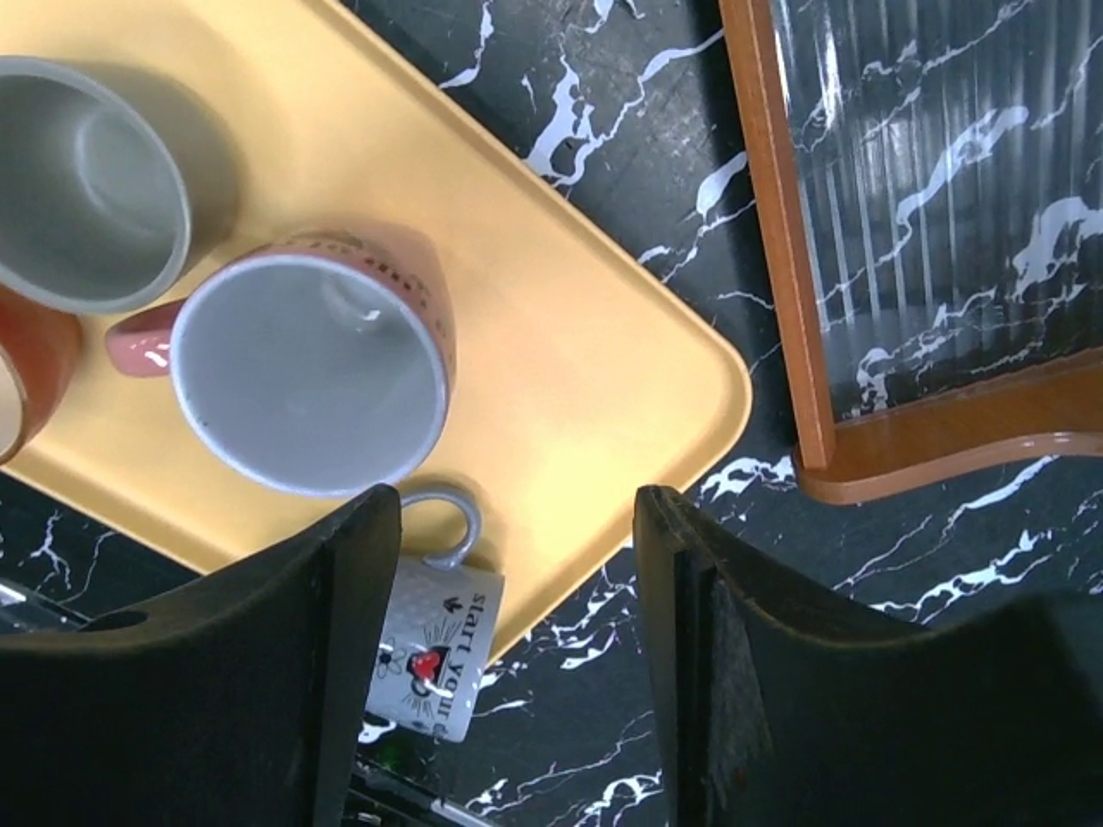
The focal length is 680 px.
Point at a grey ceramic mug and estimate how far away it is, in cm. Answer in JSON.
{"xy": [116, 162], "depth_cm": 21.6}
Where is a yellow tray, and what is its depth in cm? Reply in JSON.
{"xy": [598, 391], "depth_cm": 27.0}
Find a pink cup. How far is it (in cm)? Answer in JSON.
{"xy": [307, 357], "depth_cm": 20.7}
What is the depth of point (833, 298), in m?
0.26
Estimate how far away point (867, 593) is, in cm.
33.2
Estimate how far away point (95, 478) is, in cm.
28.0
